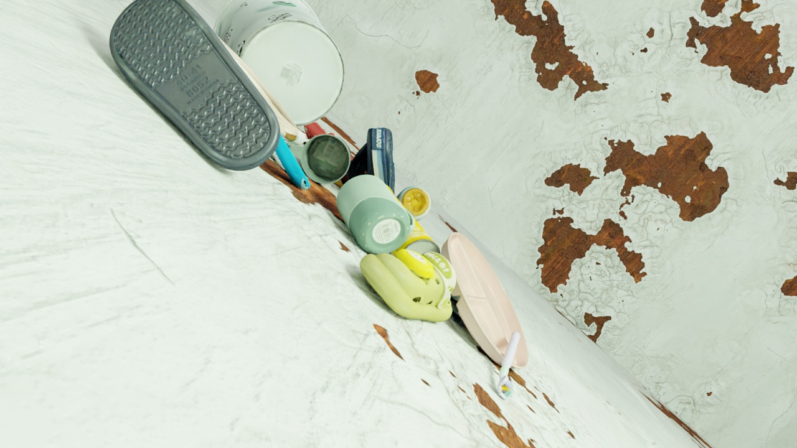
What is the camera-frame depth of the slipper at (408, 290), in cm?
70.5
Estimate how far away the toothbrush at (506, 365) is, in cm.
76.5
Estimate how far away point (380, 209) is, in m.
0.796
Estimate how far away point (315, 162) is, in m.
0.963
